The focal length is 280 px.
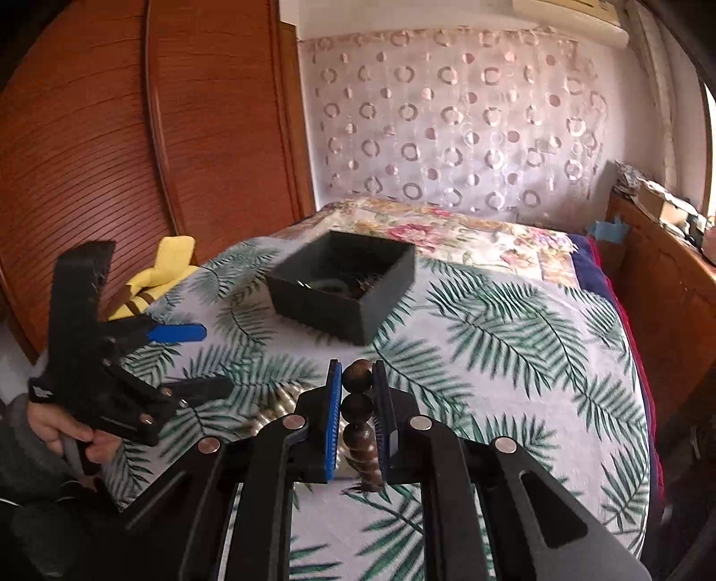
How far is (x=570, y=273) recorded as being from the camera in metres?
0.830

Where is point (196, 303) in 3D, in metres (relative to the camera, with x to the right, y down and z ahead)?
(-0.241, 0.003, 0.364)

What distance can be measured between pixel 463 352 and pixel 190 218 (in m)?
1.022

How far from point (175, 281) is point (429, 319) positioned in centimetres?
67.6

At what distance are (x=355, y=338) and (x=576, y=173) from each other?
6.878 ft

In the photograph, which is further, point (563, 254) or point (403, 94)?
point (403, 94)

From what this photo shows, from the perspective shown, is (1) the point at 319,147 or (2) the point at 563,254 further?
(1) the point at 319,147

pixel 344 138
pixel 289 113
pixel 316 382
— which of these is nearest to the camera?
pixel 316 382

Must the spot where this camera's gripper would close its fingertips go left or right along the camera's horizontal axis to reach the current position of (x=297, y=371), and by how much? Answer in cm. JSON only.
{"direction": "left", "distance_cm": 5.7}

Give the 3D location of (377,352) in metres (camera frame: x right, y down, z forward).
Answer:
(0.019, 0.049, 0.261)

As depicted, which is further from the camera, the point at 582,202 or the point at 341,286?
the point at 582,202

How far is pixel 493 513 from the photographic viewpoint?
4.8 centimetres

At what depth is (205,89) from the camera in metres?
0.707

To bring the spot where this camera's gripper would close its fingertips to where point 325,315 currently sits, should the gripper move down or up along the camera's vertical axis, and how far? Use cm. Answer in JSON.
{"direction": "up", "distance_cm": 2.3}

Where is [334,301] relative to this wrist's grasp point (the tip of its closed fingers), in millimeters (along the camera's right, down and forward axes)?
(-22, -36, 121)

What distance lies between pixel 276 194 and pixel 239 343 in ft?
3.883

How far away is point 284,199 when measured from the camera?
133.9cm

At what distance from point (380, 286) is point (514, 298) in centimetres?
18.0

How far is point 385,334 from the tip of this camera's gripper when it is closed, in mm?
152

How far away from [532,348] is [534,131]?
1.947 meters

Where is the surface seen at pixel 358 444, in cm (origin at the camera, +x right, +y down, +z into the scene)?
(0.1, 6.5, 11.4)

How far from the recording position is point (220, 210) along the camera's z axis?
99.5 cm

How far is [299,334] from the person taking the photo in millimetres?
291

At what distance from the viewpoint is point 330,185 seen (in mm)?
2283

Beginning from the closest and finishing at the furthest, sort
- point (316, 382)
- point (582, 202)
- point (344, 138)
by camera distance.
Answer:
1. point (316, 382)
2. point (582, 202)
3. point (344, 138)

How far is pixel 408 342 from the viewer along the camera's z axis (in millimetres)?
267

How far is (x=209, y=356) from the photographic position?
0.275 meters
